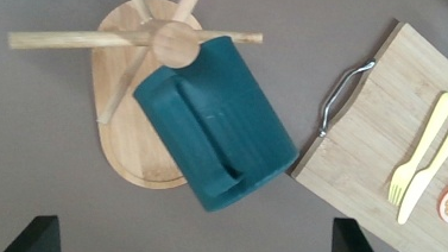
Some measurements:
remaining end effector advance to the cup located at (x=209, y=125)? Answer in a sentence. The cup located at (x=209, y=125) lies ahead of the gripper tips, along the gripper axis, by 118 mm.
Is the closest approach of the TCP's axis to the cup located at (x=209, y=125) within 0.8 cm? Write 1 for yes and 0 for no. 0
